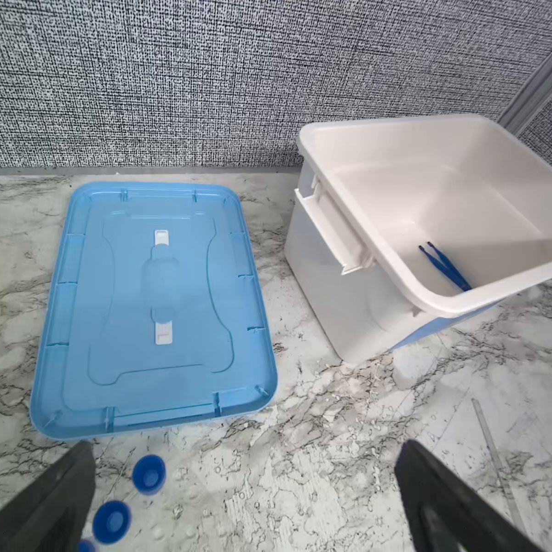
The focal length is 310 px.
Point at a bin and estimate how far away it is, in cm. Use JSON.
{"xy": [404, 182], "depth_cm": 46.9}
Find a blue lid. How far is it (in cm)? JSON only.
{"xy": [156, 353], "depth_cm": 34.3}
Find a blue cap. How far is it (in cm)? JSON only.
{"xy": [150, 472], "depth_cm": 28.0}
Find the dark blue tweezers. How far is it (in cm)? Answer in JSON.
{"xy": [444, 265], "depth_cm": 49.9}
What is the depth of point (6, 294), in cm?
35.6
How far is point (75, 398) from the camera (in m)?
0.305
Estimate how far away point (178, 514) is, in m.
0.274
